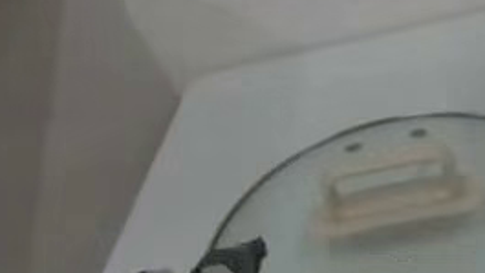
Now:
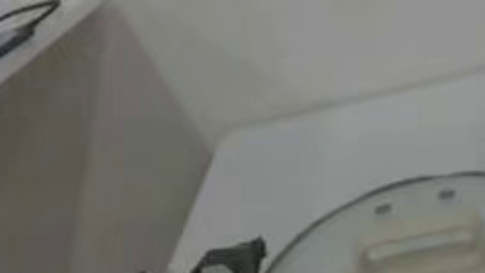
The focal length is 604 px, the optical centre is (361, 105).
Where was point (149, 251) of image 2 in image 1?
[113, 190]
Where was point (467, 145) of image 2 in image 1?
[440, 88]
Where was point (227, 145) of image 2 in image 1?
[196, 88]
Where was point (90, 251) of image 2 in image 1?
[55, 197]
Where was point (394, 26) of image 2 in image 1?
out of view
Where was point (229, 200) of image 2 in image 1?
[197, 141]
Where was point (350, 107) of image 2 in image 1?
[323, 51]
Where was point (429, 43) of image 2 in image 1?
out of view
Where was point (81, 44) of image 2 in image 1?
out of view
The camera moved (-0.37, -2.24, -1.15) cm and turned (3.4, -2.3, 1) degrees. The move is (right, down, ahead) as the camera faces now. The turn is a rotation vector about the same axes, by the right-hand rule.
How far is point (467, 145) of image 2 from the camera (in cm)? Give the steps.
In image 1: (440, 88)
Lens distortion: small
Without the rotation = (440, 88) rotated by (-3.4, 2.3, -1) degrees = (465, 122)
Shift in y = 122 - 145 = -23 px
Pixels from centre = 122 - 105 = 17 px
Depth = (focal length * move down - pixels from centre * move ahead) / shift = (604 * (-2.24) - 17 * (-1.15)) / (-23) = (-1352.96 - (-19.55)) / (-23) = -1333.41 / (-23) = 58.0 cm
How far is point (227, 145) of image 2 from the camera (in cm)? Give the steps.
In image 1: (196, 88)
Lens distortion: small
Without the rotation = (196, 88) rotated by (-3.4, 2.3, -1) degrees = (222, 126)
Shift in y = 126 - 145 = -19 px
Pixels from centre = 126 - 105 = 21 px
Depth = (focal length * move down - pixels from centre * move ahead) / shift = (604 * (-2.24) - 21 * (-1.15)) / (-19) = (-1352.96 - (-24.15)) / (-19) = -1328.81 / (-19) = 69.9 cm
